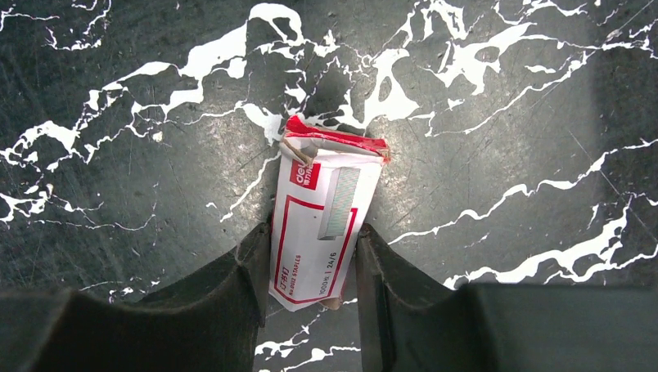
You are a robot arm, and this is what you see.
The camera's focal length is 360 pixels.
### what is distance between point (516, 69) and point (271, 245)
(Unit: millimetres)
Point (516, 69) and point (271, 245) sit about 120 millimetres from each other.

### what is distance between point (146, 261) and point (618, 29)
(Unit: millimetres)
Point (146, 261) and point (618, 29) sit about 219 millimetres from each other.

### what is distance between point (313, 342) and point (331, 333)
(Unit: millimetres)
Point (313, 342) and point (331, 333) sit about 10 millimetres from each other.

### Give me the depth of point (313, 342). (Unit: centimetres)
Point (313, 342) is at a depth of 16.9 centimetres.

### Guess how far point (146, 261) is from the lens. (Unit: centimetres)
From where the picture was taken, point (146, 261) is about 15.9 centimetres away.

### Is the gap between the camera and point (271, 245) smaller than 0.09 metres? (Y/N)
N

